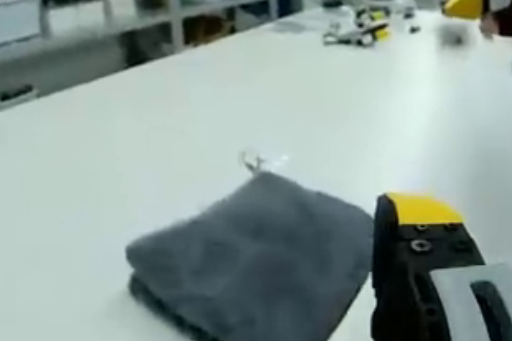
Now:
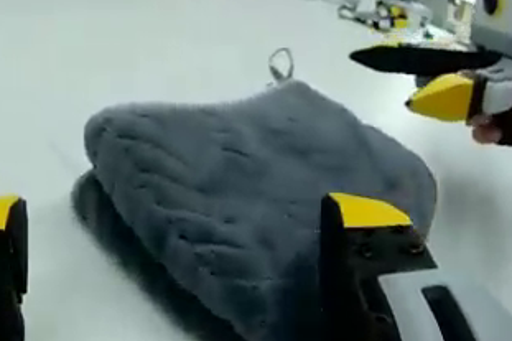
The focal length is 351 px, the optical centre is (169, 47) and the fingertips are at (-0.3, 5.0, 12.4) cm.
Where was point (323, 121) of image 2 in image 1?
[276, 202]
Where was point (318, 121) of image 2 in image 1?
[272, 203]
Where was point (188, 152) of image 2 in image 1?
[185, 253]
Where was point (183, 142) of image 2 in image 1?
[181, 248]
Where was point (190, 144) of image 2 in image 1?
[185, 247]
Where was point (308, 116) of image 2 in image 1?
[266, 200]
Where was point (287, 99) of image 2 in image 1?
[254, 190]
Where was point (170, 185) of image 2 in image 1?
[176, 276]
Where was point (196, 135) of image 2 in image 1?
[189, 241]
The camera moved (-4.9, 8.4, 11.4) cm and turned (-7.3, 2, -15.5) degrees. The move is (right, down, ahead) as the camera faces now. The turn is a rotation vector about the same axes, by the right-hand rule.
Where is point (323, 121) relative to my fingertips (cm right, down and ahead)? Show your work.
In image 1: (276, 202)
Lens distortion: large, but it mostly cancels out here
Without the rotation = (276, 202) rotated by (7.3, -2, 15.5) degrees = (221, 170)
Parallax in x = 221 - 323 = -102 px
Pixels from centre = 221 - 169 = 52 px
Depth = (focal length · move right - pixels from centre · move ahead) / parallax = (351 · (-4.9) - 52 · 11.4) / (-102) = (-1719.9 - 592.8) / (-102) = -2312.7 / (-102) = 22.7 cm
Right of the camera ≈ 10.8 cm
Down from the camera ≈ 5.2 cm
From the fingertips = (right, down, depth) - fingertips = (10.8, 5.2, 22.7) - (-0.3, 5.0, 12.4) = (11.1, 0.2, 10.3) cm
Between the fingers? no
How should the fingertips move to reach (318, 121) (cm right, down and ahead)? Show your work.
In image 1: (272, 203)
Lens distortion: large, but it mostly cancels out here
Without the rotation = (272, 203) rotated by (7.3, -2, 15.5) degrees = (217, 170)
Parallax in x = 217 - 318 = -101 px
Pixels from centre = 217 - 169 = 48 px
Depth = (focal length · move right - pixels from centre · move ahead) / parallax = (351 · (-4.9) - 48 · 11.4) / (-101) = (-1719.9 - 547.2) / (-101) = -2267.1 / (-101) = 22.4 cm
Right of the camera ≈ 10.4 cm
Down from the camera ≈ 5.1 cm
From the fingertips = (right, down, depth) - fingertips = (10.4, 5.1, 22.4) - (-0.3, 5.0, 12.4) = (10.7, 0.1, 10.0) cm
Between the fingers? no
